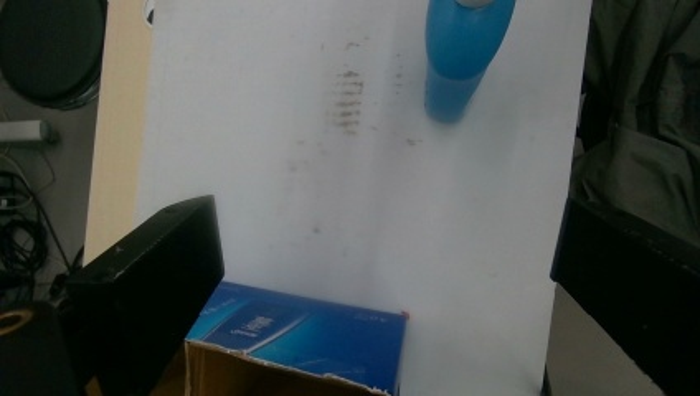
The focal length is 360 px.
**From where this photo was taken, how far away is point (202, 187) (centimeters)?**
44.0 cm

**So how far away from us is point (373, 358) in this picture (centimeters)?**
27.7 cm

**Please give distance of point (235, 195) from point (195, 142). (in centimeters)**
8.5 cm

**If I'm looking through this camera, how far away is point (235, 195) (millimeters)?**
431 mm

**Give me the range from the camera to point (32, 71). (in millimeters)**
801 mm

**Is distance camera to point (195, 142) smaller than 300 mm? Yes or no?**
no

